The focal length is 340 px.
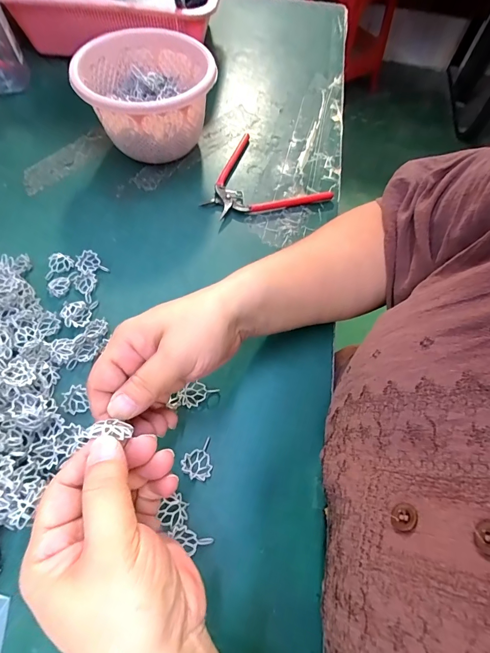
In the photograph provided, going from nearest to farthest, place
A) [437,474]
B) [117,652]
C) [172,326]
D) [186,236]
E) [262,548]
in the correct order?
[117,652] < [437,474] < [172,326] < [262,548] < [186,236]

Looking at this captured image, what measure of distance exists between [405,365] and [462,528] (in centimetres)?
8.0

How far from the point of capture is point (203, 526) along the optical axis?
0.243m

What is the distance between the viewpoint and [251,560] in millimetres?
236

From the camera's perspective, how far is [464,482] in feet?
0.511

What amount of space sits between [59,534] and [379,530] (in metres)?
0.155

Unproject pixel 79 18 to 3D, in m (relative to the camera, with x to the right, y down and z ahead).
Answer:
(-0.214, -0.400, 0.444)

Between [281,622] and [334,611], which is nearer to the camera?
[334,611]

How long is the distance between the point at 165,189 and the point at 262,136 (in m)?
0.153

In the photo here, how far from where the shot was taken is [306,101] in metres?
0.486

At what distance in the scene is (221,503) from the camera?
9.89 inches

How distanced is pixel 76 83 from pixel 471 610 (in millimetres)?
473

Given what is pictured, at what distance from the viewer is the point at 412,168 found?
0.303m

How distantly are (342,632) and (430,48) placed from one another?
2445 mm

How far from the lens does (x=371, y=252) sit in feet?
0.934

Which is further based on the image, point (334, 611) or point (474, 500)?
point (334, 611)

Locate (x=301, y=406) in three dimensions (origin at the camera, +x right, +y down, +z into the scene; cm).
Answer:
(4.7, 6.7, 28.7)

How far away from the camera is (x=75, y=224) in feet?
1.198

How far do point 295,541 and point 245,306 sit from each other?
0.559ft

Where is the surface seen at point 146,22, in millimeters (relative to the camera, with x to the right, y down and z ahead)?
(-126, -391, 440)

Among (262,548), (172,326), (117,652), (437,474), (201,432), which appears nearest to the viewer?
(117,652)

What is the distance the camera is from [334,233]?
0.984 feet

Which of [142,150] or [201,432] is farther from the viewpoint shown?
[142,150]
